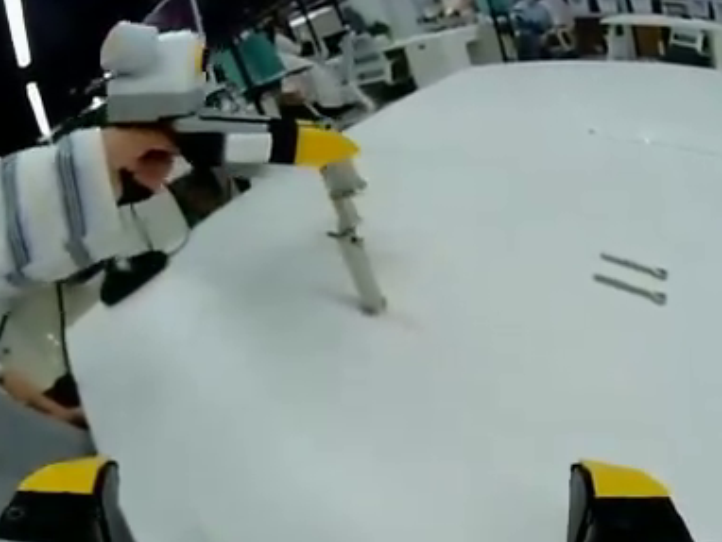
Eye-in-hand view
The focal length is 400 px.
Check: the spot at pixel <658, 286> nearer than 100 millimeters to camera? No
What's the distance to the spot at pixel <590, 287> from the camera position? Relative to the camera, the spot at pixel <590, 287> sits at a depth of 225 millimeters.
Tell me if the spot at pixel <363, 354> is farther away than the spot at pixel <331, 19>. No
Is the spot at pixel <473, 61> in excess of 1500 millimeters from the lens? Yes
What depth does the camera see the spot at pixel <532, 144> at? In this image, the depth of the spot at pixel <532, 144> is roughly 437 millimeters.
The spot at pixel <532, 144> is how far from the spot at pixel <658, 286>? The 3D distance between the spot at pixel <658, 286> and the spot at pixel <532, 144> comes to 284 millimeters.
